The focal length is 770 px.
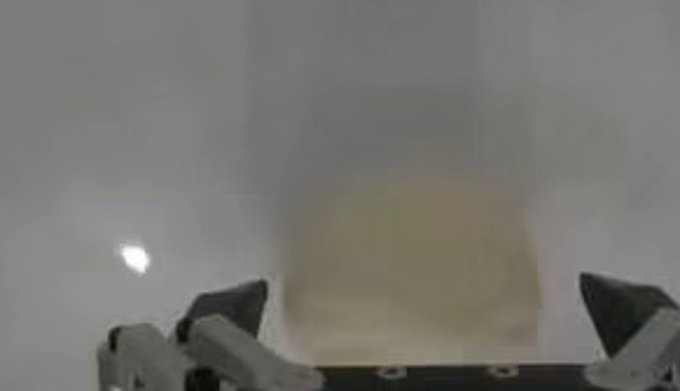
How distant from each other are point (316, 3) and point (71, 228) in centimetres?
9.8

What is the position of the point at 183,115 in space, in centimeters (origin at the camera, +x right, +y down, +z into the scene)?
(-4.6, -2.4, 23.3)

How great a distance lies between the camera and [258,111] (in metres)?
0.236

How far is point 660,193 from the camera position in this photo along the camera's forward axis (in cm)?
26.0

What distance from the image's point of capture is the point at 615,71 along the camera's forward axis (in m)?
0.249

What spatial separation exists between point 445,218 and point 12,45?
0.140 m

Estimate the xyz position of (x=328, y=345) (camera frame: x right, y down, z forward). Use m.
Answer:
(-0.004, 0.051, 0.273)

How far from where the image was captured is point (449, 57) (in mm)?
241

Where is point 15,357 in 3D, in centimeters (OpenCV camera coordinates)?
(-9.6, 4.7, 24.1)

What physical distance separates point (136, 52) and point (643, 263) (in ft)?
0.595

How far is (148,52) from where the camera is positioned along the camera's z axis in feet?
0.745

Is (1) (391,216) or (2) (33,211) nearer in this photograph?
(2) (33,211)

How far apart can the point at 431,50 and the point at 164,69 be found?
0.267 ft

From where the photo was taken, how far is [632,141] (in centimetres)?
25.5

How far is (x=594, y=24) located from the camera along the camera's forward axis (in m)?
0.245

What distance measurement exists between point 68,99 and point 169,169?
0.035 m

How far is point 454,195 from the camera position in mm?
250

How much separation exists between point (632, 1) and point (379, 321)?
13.7cm

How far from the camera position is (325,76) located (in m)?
0.237
